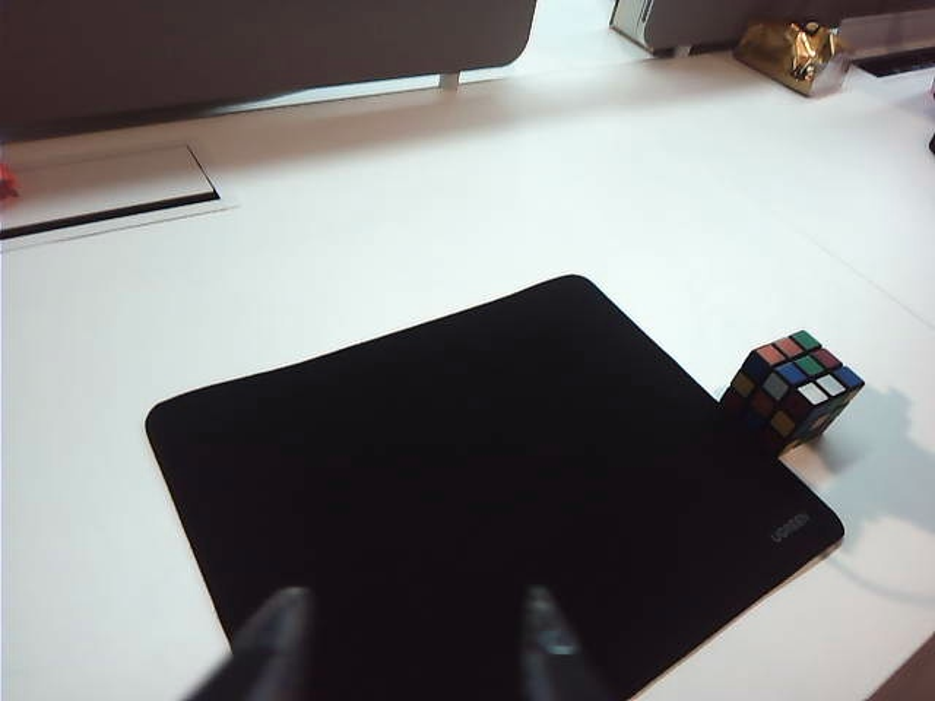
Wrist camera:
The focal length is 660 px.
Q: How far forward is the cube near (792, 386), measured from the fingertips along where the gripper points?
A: 0.317 metres.
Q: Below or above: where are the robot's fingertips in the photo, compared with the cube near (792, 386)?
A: Below.
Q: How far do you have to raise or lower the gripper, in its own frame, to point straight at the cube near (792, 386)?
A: Down: 0.157 metres.
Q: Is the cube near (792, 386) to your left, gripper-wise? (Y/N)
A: N.
